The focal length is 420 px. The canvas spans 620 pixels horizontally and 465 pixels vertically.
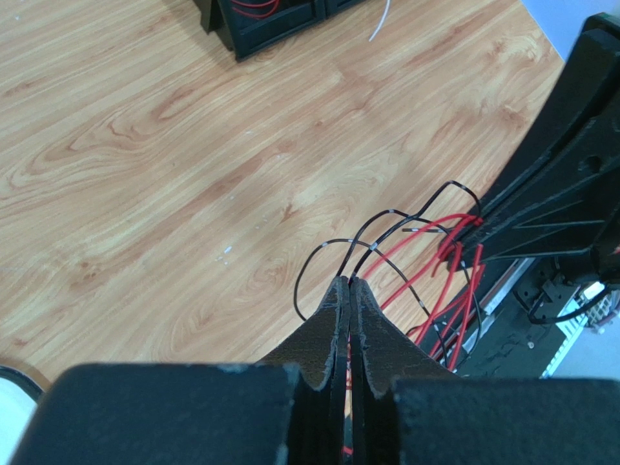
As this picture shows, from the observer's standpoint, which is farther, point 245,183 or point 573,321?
point 573,321

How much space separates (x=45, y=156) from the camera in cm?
40.3

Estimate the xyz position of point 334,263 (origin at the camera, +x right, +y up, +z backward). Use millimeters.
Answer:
(27, -34, -459)

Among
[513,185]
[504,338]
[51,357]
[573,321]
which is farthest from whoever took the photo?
[573,321]

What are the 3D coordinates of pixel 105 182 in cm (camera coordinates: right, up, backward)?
(-19.1, 4.7, -41.3)

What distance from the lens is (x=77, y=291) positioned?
0.391 meters

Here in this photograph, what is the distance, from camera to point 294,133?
47.4 cm

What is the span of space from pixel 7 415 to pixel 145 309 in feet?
0.412

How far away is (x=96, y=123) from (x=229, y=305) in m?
0.215

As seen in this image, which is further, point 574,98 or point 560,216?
point 560,216

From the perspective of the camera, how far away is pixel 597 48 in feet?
0.526

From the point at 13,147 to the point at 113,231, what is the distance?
11.1cm

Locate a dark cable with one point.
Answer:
(365,258)

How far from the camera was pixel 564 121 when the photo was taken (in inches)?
6.96

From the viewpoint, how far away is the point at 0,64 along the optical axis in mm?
407

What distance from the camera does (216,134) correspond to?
0.449 m

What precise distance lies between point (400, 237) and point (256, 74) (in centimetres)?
24.6

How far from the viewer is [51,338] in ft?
1.244
